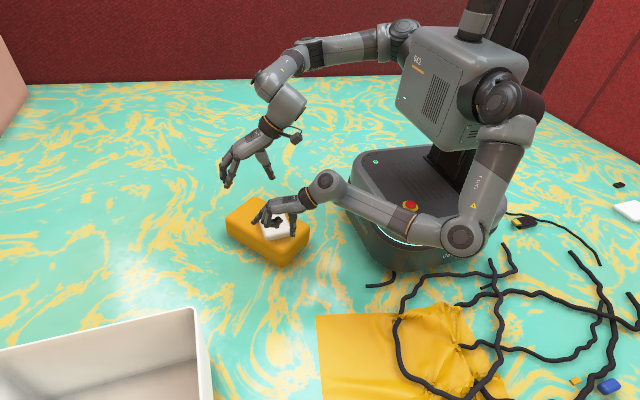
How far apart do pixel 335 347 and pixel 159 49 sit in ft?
6.377

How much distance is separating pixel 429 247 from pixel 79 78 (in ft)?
7.013

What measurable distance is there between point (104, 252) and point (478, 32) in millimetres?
1239

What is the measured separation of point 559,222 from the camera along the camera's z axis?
1.397 meters

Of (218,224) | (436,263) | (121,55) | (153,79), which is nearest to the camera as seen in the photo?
(436,263)

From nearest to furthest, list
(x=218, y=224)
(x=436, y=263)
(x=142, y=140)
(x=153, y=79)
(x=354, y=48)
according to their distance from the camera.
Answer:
(x=354, y=48), (x=436, y=263), (x=218, y=224), (x=142, y=140), (x=153, y=79)

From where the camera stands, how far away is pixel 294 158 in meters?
1.558

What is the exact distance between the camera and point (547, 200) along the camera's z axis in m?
1.510

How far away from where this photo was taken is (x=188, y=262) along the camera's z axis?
3.446 ft

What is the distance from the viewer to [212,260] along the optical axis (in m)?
1.066

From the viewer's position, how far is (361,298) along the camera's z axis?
1015 mm

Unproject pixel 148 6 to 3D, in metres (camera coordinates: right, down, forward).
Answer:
(-0.942, -1.062, 1.788)

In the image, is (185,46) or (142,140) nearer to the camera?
(142,140)

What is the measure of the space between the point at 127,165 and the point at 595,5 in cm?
273.5

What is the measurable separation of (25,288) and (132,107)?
3.753ft

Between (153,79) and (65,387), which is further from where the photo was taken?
(153,79)

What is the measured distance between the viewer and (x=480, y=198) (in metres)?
0.685

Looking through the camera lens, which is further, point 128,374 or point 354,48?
point 354,48

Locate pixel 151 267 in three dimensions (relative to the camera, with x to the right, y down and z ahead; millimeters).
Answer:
(-529, 212, 1022)

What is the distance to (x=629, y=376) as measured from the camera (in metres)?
0.913

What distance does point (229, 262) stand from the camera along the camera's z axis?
3.500 feet

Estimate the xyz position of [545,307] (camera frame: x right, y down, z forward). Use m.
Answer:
(0.734, 0.350, 1.060)

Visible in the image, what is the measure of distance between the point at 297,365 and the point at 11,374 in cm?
58.7
